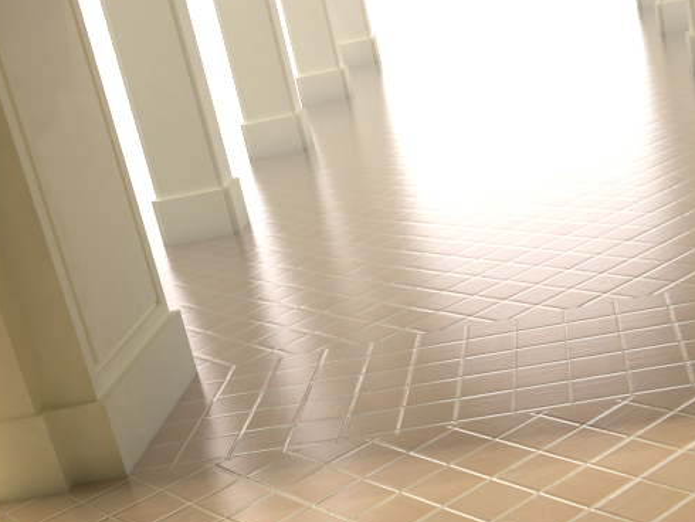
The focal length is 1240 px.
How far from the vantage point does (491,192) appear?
1089 centimetres

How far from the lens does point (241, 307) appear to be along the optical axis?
360 inches

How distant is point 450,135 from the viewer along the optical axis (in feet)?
45.8

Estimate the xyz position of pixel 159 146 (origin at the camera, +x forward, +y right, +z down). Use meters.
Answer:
(11.47, -1.68, -1.01)

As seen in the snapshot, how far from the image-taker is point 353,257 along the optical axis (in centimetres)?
978

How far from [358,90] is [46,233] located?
1347 cm

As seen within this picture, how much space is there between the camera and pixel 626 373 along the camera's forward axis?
6301 millimetres

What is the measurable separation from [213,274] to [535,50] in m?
10.5

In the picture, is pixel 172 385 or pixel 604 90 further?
pixel 604 90

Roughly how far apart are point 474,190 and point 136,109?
3096mm

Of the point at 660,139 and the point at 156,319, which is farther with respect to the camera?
the point at 660,139

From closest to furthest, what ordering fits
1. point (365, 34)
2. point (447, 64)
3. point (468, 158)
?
point (468, 158) < point (447, 64) < point (365, 34)

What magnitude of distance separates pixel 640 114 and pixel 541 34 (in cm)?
864

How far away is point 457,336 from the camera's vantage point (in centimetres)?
744

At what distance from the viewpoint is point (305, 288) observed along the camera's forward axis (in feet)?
30.3

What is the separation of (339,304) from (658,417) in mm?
3329

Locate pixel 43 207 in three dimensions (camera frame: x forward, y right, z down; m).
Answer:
(6.28, -1.50, -0.25)

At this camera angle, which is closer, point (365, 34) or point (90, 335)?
point (90, 335)

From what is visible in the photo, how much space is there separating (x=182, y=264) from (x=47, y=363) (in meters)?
4.45

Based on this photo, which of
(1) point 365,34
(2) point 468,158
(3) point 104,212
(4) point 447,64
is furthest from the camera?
(1) point 365,34

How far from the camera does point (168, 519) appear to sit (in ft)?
19.2

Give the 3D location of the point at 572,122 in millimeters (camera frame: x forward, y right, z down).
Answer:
(13118, 2359, -1439)

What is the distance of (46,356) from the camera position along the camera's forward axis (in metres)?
6.42
